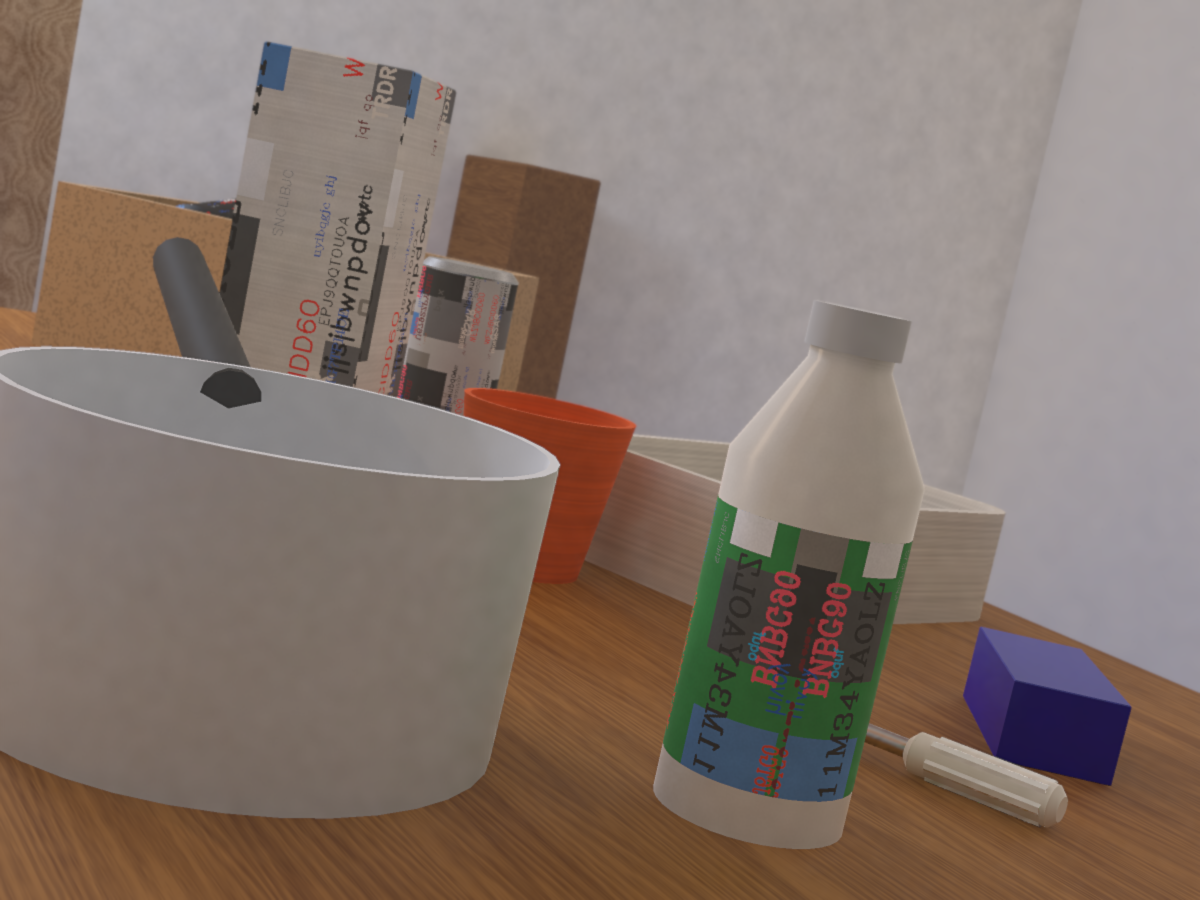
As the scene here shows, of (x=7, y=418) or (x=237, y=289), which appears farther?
(x=237, y=289)

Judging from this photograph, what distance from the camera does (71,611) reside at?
1.380 ft

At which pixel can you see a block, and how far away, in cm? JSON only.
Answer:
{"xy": [1045, 706], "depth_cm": 62.6}

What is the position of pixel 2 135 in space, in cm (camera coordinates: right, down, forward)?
(-79.0, -41.6, 216.7)

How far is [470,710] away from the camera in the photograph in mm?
465

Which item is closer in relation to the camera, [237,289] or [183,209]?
[237,289]

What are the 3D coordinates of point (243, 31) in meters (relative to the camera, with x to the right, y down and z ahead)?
(-0.660, -0.775, 3.037)

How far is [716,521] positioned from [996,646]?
0.766ft

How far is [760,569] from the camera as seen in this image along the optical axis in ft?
1.570

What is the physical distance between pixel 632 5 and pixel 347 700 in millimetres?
3116

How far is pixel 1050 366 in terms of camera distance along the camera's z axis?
3862 millimetres

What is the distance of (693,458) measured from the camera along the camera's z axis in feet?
3.056

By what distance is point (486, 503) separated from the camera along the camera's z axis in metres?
0.443

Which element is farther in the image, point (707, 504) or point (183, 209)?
point (183, 209)

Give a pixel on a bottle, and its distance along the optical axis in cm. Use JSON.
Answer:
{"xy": [797, 595], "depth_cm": 47.5}

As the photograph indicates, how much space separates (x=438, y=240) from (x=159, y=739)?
9.615 feet

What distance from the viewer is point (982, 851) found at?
0.521m

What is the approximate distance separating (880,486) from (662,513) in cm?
33.7

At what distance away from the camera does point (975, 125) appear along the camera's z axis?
3.849 meters
